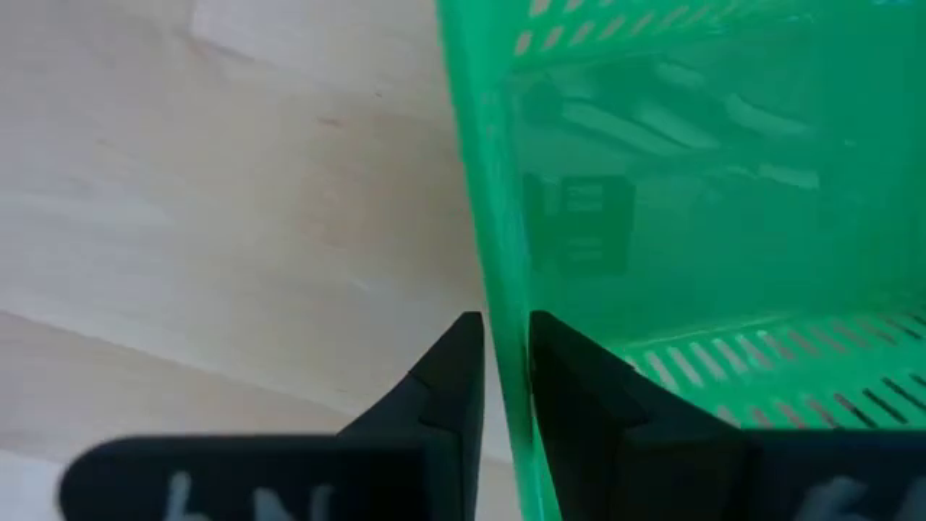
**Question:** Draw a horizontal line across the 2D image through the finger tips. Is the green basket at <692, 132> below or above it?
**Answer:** Above.

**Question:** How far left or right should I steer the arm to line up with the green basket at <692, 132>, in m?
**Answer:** Right by 0.050 m.

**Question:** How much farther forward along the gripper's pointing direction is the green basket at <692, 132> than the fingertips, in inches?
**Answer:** About 1.2 in.

